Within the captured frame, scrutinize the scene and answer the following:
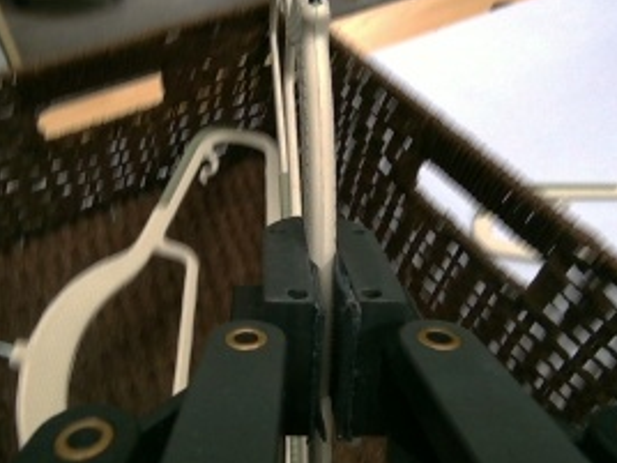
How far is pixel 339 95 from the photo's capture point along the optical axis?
302mm

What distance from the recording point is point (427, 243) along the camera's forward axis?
28.7 centimetres

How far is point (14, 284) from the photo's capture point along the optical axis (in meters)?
0.296

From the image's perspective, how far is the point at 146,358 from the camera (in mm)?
279

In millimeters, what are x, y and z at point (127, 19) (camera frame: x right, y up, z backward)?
(-615, 720, -1642)

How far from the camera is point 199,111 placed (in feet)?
1.114

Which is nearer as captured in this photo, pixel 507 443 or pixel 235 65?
pixel 507 443

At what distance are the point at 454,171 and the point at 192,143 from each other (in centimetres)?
17.6

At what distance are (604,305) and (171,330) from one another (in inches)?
8.50

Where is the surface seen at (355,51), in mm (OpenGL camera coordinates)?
(25, 100, -280)

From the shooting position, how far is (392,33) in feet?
1.848

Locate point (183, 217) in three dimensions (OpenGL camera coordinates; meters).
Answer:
(-0.087, 0.010, -0.340)

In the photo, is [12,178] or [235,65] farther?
[235,65]

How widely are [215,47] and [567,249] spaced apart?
230 mm

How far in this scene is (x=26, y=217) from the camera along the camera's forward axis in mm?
309

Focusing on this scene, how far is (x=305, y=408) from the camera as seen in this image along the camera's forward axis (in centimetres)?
8.1

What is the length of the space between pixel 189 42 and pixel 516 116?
0.972ft

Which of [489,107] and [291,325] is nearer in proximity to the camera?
[291,325]

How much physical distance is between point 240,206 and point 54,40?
5.070ft

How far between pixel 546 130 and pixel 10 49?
1.327 meters

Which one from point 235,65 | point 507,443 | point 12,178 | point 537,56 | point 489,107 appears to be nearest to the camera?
point 507,443

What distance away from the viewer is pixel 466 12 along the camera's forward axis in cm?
60.6

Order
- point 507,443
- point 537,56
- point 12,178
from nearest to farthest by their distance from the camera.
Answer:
1. point 507,443
2. point 12,178
3. point 537,56
